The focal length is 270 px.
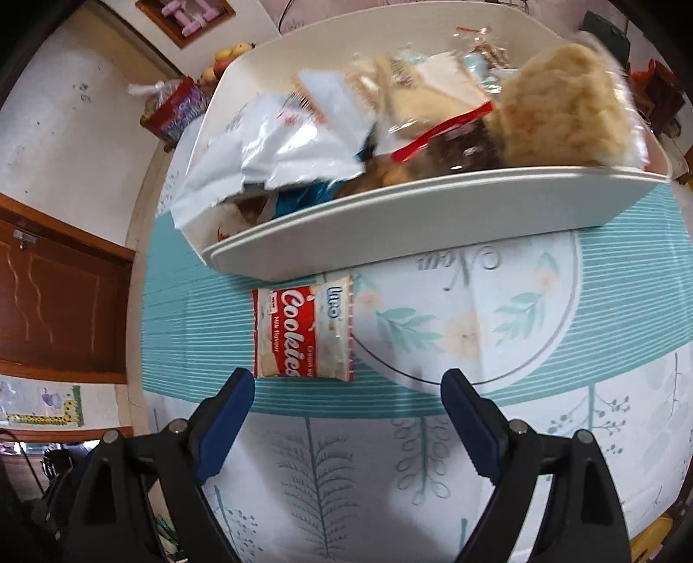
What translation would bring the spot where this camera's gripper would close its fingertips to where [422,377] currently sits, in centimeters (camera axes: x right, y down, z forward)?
(4.6, 1.3, 2.8)

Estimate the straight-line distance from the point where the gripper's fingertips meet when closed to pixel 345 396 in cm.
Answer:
5.0

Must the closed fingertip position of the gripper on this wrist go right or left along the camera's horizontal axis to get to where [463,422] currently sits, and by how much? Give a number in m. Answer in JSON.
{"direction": "right", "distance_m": 0.043}

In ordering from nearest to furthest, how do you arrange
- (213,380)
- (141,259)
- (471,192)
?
(471,192) → (213,380) → (141,259)

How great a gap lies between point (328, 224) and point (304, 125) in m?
0.05

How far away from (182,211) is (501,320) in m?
0.19

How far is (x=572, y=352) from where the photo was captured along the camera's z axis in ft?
0.41

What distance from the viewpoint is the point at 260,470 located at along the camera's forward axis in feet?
0.58

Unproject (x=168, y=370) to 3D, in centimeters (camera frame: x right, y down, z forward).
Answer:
(-18.9, 7.6, 22.7)

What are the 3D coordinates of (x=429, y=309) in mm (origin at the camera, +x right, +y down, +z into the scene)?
(52, 7, 164)

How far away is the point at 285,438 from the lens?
176 mm

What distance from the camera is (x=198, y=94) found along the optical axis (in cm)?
58.9

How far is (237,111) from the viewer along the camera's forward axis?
191mm

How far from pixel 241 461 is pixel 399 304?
0.609 ft

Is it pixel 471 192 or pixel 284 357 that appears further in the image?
pixel 284 357

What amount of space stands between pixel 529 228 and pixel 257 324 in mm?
203

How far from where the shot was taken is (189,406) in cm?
21.0

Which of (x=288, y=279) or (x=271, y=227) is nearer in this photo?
(x=271, y=227)

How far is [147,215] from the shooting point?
1.46m

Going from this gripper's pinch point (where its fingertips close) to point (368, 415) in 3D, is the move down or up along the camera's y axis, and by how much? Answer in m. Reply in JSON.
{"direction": "down", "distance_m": 0.040}

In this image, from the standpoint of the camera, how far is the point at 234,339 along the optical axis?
0.20 m

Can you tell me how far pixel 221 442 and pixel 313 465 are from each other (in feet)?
0.39

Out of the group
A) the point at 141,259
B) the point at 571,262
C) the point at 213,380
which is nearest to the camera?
the point at 571,262

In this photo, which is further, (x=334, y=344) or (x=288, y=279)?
(x=288, y=279)

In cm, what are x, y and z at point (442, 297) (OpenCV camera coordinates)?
(6.1, -0.1, 16.3)

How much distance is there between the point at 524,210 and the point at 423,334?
0.316 ft

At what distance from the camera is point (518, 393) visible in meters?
0.14
